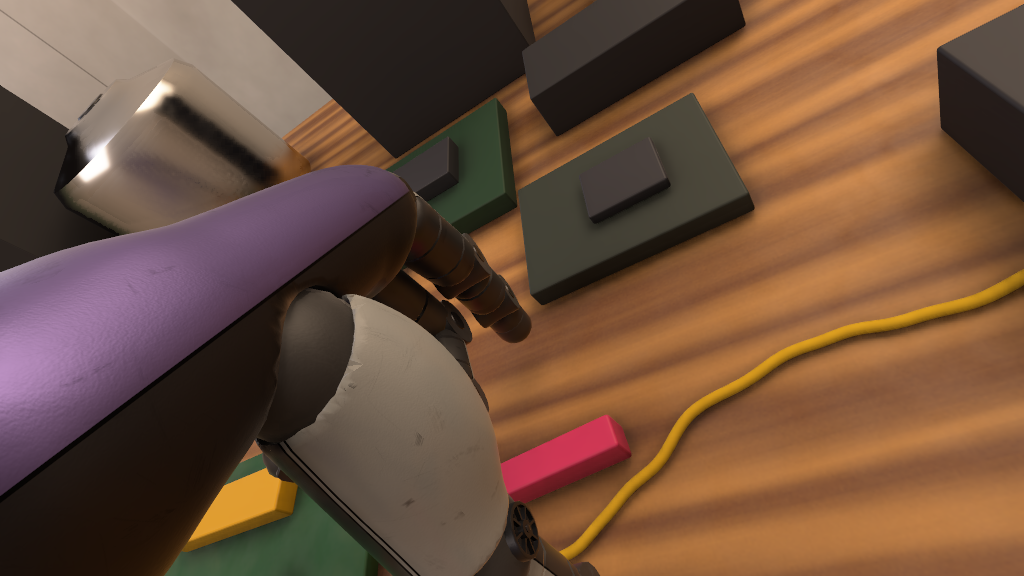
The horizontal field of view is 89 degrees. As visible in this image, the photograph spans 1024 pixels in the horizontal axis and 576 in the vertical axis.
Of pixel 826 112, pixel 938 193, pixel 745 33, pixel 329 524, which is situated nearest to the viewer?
pixel 938 193

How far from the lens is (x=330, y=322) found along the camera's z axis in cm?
12.5

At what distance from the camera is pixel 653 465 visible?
280 millimetres

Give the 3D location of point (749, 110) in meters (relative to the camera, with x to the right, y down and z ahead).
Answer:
(0.173, -0.129, 0.380)

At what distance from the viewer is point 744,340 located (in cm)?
29.4

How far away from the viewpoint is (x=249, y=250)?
11.9 cm

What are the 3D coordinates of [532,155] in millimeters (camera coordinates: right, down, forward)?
(20, -128, 507)

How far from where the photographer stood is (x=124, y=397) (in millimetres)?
81

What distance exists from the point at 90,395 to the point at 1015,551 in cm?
28.8

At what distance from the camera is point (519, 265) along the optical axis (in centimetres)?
43.4

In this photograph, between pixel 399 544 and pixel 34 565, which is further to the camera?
pixel 399 544

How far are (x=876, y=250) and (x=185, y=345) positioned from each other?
1.033ft

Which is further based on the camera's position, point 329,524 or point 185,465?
point 329,524

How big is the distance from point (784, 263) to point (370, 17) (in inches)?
18.43

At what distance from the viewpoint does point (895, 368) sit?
24.6 cm

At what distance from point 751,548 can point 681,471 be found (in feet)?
0.154

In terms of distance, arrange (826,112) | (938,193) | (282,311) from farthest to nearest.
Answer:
(826,112)
(938,193)
(282,311)

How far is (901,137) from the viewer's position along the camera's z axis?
0.304 meters

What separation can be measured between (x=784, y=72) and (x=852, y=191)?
126mm

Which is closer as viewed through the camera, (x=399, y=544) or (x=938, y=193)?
(x=399, y=544)

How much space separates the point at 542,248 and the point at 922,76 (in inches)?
10.22

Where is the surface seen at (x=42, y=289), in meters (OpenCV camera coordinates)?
(-0.077, 0.000, 0.086)

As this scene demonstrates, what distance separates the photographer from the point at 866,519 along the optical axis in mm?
224
